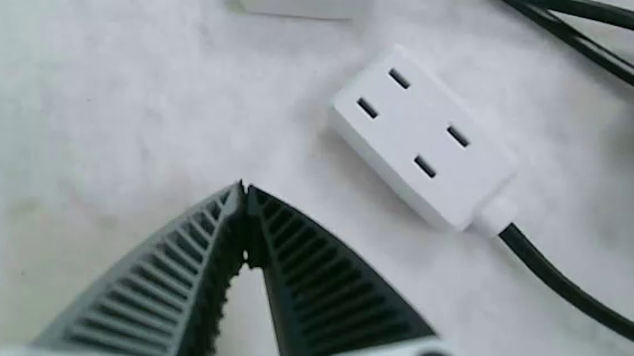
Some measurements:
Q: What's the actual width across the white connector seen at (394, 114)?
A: around 0.033 metres
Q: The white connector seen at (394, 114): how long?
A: around 0.063 metres
